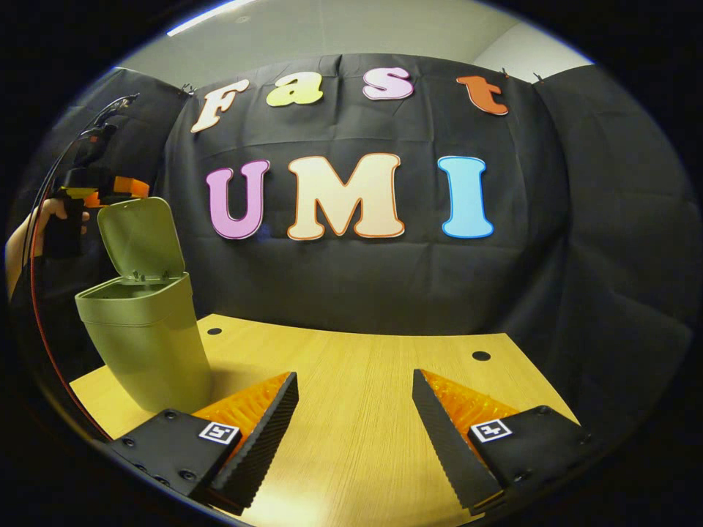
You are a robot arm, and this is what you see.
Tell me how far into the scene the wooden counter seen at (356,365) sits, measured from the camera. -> 19.9 inches.
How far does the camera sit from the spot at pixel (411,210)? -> 25.5 inches.
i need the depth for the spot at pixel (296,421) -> 12.1 inches.
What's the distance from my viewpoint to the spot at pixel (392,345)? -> 24.2 inches.
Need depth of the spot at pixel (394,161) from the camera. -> 25.2 inches.
